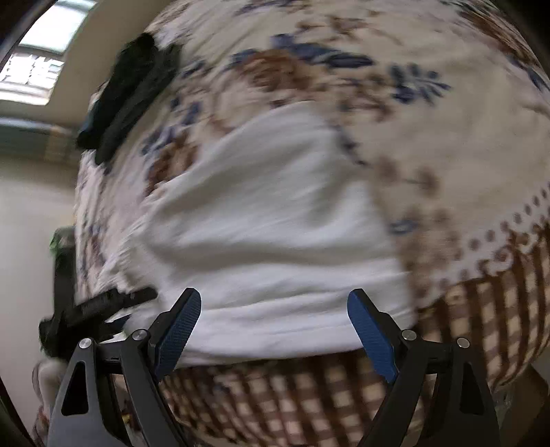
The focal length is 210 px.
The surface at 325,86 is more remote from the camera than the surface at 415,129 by 45mm.
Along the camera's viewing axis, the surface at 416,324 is 155mm out.
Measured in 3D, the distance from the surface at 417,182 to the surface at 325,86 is 158mm.
